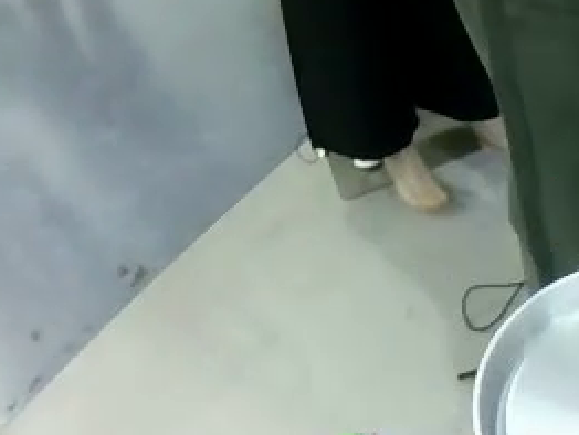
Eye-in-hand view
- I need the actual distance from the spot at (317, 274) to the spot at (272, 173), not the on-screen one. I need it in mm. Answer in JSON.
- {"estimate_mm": 290}
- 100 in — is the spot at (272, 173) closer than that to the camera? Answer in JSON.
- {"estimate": true}
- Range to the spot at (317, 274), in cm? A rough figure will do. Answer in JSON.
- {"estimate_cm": 141}
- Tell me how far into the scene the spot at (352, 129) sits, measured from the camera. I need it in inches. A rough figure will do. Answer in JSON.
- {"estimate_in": 52}
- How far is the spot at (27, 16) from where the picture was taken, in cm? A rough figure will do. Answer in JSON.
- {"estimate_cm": 245}
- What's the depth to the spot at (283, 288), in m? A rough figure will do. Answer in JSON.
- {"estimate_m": 1.41}
